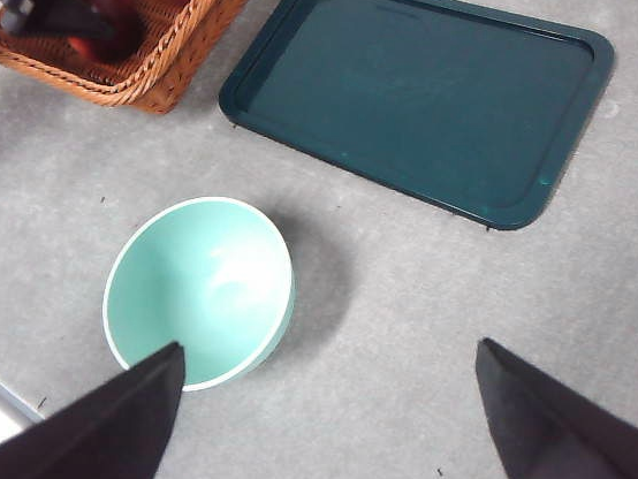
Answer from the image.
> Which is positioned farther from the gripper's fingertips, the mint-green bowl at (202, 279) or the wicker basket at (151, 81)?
the wicker basket
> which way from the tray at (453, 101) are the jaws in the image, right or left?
left
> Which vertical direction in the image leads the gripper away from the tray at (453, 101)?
down
